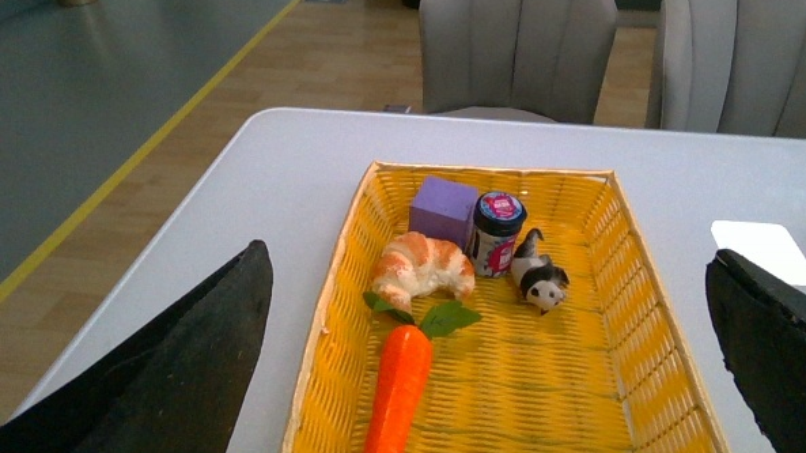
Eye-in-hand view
fingertip-to-basket @ x=590, y=384 lateral offset: Right: 12.3 cm.
the basket @ x=590, y=384 vertical misalignment, end effector frame: Down: 32.6 cm.
depth at the basket @ x=590, y=384: 45.2 cm.
